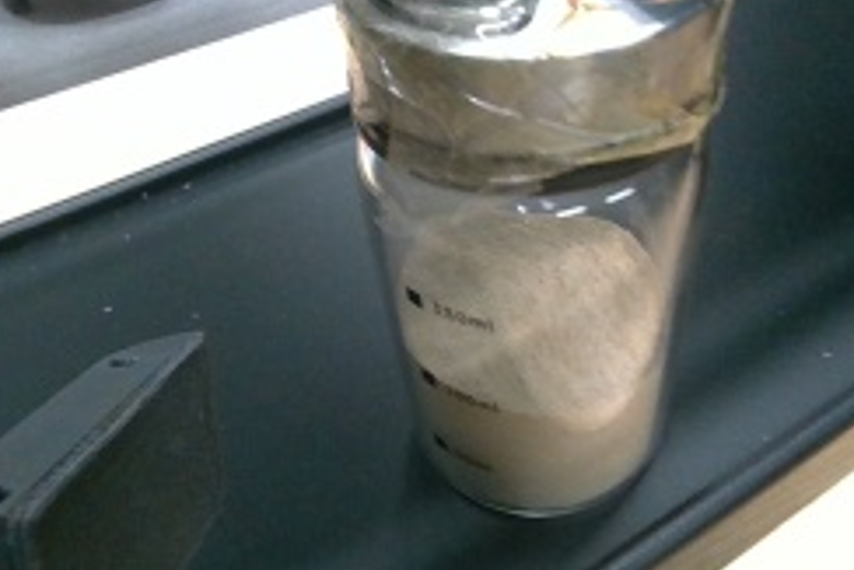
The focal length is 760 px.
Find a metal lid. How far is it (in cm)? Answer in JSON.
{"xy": [533, 12], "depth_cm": 9.3}
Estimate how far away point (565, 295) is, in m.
0.115
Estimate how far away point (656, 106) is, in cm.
9.6
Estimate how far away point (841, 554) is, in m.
0.166
